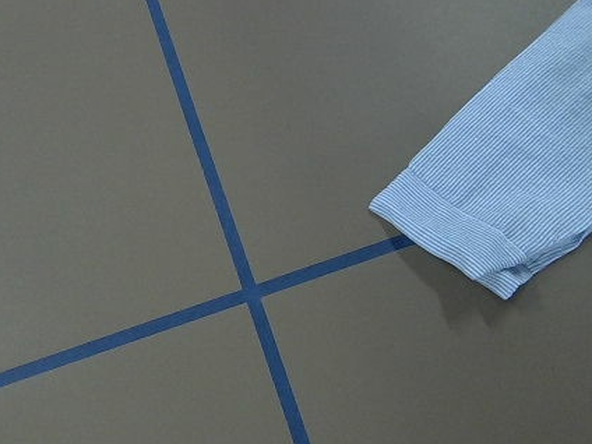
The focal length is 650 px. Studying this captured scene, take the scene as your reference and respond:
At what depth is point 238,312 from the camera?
45.8 centimetres

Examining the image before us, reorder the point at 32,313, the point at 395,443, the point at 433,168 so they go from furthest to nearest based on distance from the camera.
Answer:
the point at 433,168, the point at 32,313, the point at 395,443

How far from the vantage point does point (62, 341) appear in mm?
452

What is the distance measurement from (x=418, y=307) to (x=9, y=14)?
418 mm

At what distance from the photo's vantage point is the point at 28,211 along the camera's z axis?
485 millimetres

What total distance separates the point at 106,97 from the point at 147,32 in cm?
6.7

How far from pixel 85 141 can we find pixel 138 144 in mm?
43

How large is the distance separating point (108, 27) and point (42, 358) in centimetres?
27.6

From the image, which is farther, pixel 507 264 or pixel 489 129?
pixel 489 129

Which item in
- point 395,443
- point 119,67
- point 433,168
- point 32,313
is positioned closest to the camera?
point 395,443

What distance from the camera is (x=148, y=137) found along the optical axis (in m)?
0.504

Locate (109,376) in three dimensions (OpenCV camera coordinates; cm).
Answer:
(-12.9, 10.7, 44.4)

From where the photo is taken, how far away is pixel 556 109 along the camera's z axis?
50.4 centimetres

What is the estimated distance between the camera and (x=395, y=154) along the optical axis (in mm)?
497

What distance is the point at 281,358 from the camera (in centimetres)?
44.7

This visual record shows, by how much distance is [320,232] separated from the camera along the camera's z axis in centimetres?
47.7

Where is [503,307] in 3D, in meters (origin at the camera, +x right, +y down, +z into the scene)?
(0.143, 0.059, 0.458)

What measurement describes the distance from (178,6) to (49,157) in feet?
0.551

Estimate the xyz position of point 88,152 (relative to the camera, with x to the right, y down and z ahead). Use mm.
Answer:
(-162, -54, 500)

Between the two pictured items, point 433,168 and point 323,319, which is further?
point 433,168

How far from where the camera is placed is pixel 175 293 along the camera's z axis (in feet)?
1.517

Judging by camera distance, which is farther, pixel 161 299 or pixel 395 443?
pixel 161 299

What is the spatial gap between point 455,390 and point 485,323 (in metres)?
0.051
